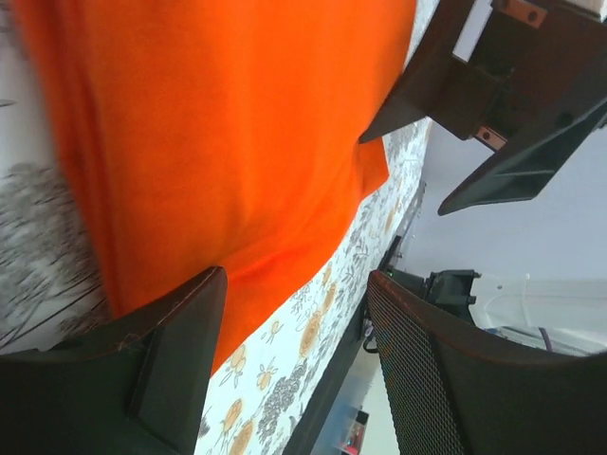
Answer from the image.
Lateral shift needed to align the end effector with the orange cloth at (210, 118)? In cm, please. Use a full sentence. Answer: The left-right offset of the orange cloth with respect to the end effector is 2.5 cm to the left.
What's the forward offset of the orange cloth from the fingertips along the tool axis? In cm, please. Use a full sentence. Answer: The orange cloth lies ahead of the gripper tips, along the gripper axis, by 1.9 cm.
